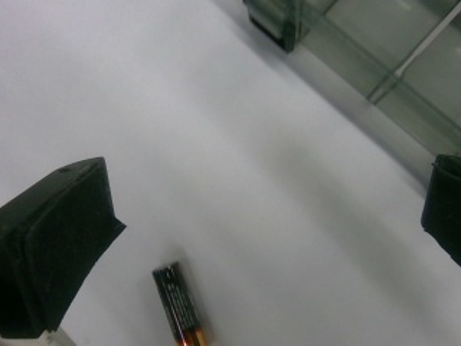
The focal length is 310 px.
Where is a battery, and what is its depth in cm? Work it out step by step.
Position in the image: (182, 304)
Edges: (166, 313), (191, 303)
Apparent size = sqrt((191 - 166)^2 + (313 - 303)^2) = 27 px
Actual size ≈ 1.3 cm
Depth = focal length * actual size / apparent size = 310 * 1.3 / 27 = 14.9 cm
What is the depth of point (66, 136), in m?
0.177
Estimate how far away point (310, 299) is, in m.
0.157
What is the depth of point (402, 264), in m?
0.151
